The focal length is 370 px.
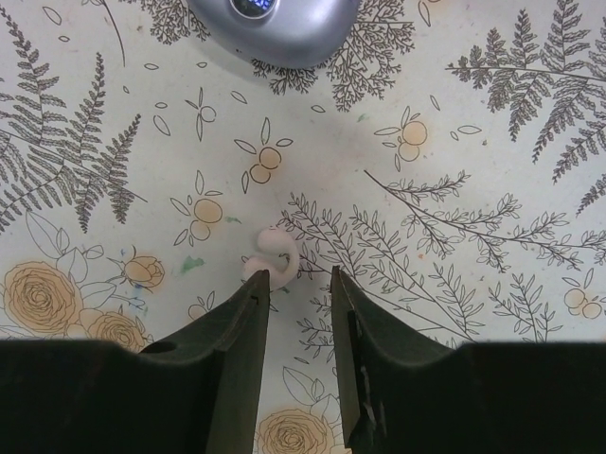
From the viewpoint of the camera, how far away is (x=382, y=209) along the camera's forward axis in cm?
16.1

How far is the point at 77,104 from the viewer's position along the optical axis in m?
0.157

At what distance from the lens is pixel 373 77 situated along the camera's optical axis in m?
0.148

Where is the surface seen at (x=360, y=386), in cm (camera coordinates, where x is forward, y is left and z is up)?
(7.2, -1.1, -3.0)

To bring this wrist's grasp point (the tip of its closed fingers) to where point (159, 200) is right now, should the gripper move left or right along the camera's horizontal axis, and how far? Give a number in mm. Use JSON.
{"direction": "left", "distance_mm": 63}

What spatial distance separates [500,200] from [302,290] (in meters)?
0.095

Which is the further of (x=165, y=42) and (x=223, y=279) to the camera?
(x=223, y=279)

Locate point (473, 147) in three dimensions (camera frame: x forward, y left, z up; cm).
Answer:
(15.2, -7.0, 3.5)

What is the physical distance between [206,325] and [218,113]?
98 millimetres

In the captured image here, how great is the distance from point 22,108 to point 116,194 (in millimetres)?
53

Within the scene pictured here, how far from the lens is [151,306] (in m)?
0.180

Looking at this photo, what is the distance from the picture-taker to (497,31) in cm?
14.1

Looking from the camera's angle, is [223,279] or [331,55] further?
[223,279]

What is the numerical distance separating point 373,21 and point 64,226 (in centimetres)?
16.2

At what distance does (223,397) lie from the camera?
65 mm

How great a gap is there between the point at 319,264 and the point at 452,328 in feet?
0.228

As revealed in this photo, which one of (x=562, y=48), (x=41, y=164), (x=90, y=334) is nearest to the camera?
(x=562, y=48)

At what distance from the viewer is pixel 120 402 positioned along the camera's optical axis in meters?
0.036

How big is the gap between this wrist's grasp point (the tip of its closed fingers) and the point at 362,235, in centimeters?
3.6

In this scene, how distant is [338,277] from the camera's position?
0.134 meters

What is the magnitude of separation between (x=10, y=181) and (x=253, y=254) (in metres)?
0.116

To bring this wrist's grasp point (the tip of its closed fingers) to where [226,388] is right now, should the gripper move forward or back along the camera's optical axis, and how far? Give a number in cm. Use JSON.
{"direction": "back", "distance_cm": 8.2}

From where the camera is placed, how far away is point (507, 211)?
0.519ft

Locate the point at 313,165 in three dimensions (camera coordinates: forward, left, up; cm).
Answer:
(15.8, -0.4, 2.8)

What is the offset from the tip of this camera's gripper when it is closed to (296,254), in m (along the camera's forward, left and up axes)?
(0.019, 0.002, 0.008)

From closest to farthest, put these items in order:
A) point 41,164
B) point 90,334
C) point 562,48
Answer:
point 562,48, point 41,164, point 90,334

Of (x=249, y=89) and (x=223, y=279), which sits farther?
(x=223, y=279)
